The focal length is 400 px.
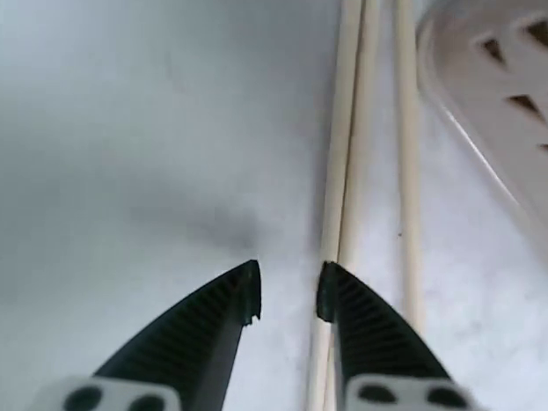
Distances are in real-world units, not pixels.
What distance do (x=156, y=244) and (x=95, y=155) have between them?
0.038 m

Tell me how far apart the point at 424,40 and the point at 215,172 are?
0.300 feet

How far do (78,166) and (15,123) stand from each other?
2.5cm

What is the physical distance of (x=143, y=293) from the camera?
152 mm

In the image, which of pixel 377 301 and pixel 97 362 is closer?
pixel 377 301

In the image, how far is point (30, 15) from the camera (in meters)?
0.130

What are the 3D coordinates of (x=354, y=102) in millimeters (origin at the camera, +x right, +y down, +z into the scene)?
(31, -39, 151)

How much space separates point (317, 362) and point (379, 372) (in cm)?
9.1

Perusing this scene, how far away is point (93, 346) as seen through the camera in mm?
152

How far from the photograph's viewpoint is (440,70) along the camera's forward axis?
0.149 m

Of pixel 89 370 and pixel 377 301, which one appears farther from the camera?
pixel 89 370

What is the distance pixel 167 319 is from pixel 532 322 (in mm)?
165

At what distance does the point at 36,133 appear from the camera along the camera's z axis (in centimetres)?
13.6

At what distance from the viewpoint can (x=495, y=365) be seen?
18.3 cm

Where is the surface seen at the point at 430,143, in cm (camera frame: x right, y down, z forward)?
(6.1, -2.4, 15.8)

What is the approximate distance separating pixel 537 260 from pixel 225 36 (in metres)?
0.159

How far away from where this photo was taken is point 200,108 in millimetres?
143

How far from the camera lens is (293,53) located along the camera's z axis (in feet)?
0.474

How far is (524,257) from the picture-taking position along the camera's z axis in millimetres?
174

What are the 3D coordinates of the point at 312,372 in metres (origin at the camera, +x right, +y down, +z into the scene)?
(0.016, 0.070, 0.170)
